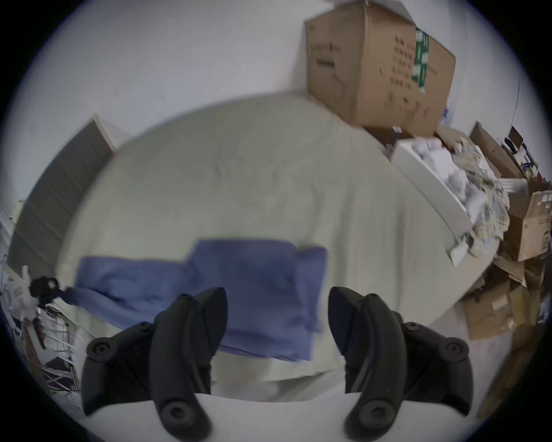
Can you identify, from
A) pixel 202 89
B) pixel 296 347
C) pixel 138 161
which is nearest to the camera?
pixel 296 347

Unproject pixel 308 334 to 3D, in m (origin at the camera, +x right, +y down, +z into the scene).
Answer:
(0.042, 0.146, 0.175)

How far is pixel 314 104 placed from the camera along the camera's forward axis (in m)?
0.635

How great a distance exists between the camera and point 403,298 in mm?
186

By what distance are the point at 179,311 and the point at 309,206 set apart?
10.62 inches

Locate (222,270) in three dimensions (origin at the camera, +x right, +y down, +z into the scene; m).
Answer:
(-0.081, 0.075, 0.233)

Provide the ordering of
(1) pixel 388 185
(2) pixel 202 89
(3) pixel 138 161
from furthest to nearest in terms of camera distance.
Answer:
1. (2) pixel 202 89
2. (3) pixel 138 161
3. (1) pixel 388 185

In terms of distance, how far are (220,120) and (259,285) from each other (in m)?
0.684

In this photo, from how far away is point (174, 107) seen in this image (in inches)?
29.54

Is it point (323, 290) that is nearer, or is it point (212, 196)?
point (323, 290)

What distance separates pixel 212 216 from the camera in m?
0.303

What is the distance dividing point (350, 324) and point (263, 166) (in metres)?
0.362

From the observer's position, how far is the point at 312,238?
26.3 centimetres

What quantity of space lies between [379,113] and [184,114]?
1077mm

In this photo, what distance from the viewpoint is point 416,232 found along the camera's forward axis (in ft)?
0.805

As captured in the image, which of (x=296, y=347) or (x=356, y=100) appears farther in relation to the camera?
(x=356, y=100)

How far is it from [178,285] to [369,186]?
0.422 metres

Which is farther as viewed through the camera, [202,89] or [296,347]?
[202,89]

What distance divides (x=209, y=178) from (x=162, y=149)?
15.26 inches

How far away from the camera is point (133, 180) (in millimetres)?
431

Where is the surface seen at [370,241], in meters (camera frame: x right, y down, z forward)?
(0.162, 0.035, 0.248)

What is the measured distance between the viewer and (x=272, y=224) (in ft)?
0.929

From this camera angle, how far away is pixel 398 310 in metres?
0.178
